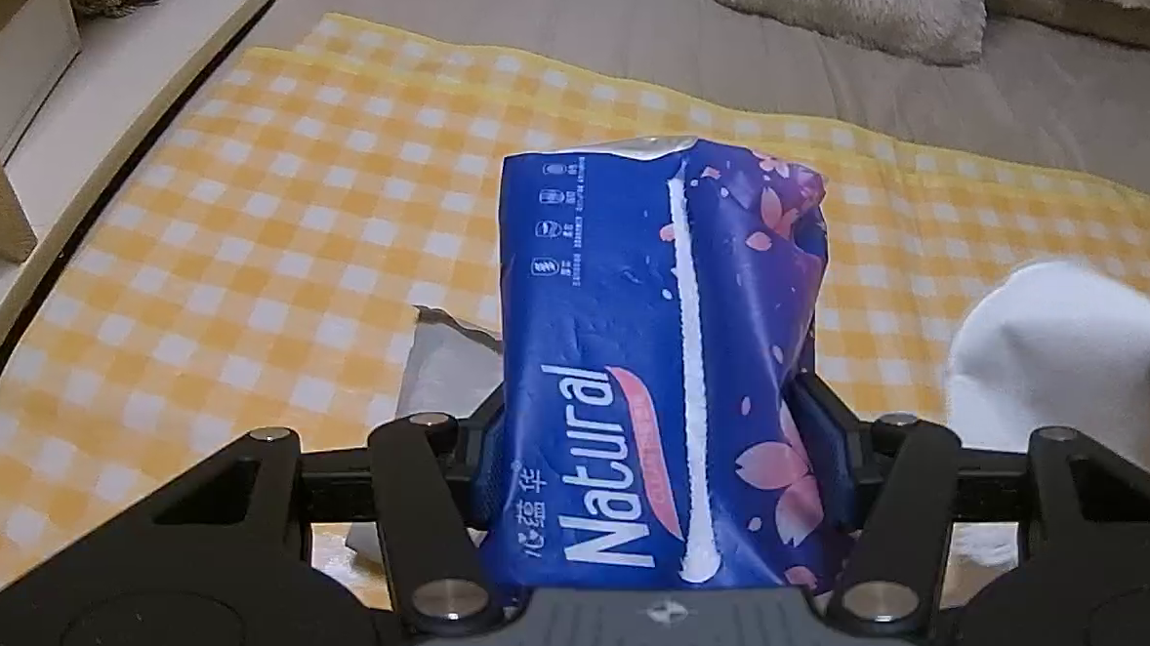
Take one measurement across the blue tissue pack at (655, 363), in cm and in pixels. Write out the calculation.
Actual size ≈ 5.8 cm
Opposite edges: (503, 363), (811, 364)
Apparent size = √((811 − 503)² + (364 − 363)²) = 308 px
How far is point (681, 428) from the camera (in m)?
0.115
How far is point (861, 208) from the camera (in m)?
0.516
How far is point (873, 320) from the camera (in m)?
0.442
